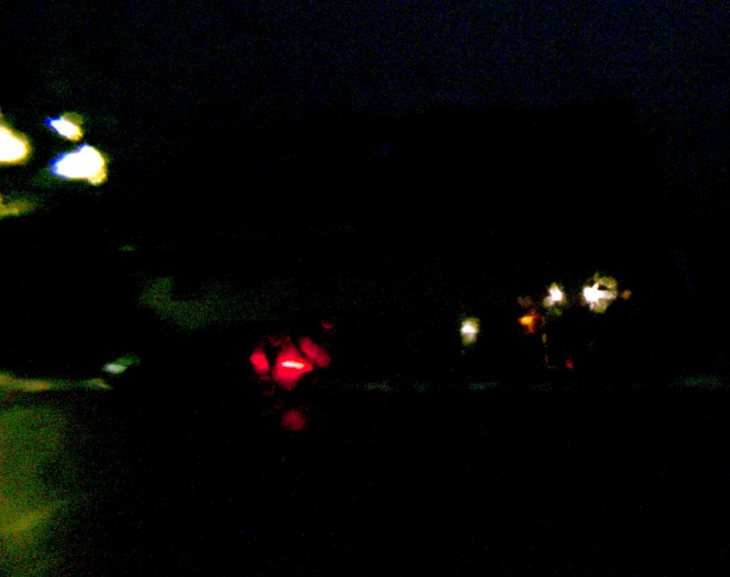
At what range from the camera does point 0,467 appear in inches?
331

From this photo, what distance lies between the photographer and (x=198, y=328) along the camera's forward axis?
21836 millimetres

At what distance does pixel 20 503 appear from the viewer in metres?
6.79

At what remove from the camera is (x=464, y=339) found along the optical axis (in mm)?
19537

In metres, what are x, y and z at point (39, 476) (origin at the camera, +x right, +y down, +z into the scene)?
(-3.39, 2.06, 7.85)

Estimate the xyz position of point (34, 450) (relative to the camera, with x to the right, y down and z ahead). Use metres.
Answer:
(-4.11, 2.12, 9.41)

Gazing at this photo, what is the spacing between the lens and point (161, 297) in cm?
2227

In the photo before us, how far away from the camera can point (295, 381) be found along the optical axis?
13566 mm

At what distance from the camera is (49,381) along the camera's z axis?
20.3 meters

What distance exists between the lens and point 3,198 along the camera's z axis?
1083 inches

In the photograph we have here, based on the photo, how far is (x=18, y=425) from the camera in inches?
467
